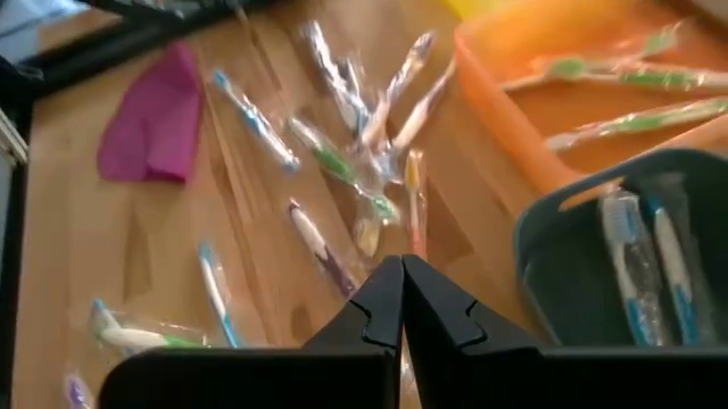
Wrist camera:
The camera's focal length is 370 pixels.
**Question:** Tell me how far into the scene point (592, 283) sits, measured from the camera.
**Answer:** 26.7 centimetres

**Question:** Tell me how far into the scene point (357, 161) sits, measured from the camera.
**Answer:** 34.1 centimetres

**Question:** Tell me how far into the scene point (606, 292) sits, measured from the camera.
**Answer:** 26.1 centimetres

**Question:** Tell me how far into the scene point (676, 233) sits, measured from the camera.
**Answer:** 23.8 centimetres

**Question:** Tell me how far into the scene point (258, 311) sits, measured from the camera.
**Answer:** 30.4 centimetres

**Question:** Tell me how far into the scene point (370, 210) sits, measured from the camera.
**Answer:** 31.6 centimetres

